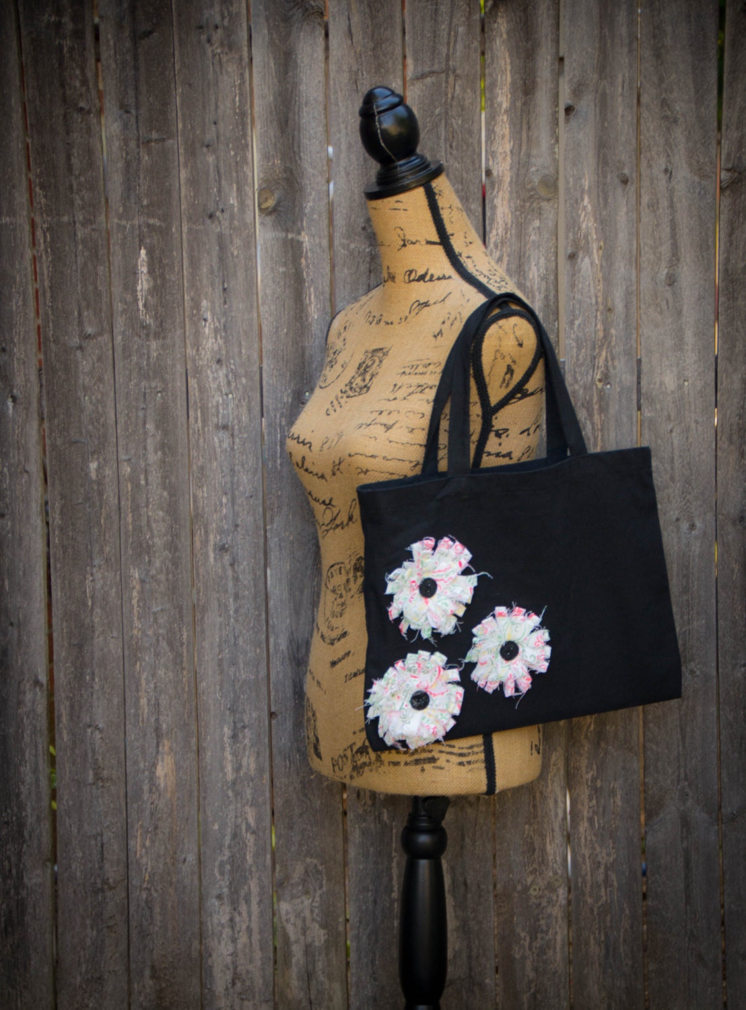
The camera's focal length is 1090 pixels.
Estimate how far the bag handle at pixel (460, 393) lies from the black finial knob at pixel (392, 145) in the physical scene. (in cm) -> roughly 32.0 cm
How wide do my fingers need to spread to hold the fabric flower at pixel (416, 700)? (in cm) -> roughly 11.7 cm
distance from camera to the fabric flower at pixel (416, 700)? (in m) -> roughly 1.264 m
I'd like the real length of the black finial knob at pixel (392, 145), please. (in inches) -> roughly 5.0 in
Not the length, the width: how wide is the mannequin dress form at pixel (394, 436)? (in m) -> roughly 0.298 m
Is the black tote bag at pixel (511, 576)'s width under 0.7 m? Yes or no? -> yes
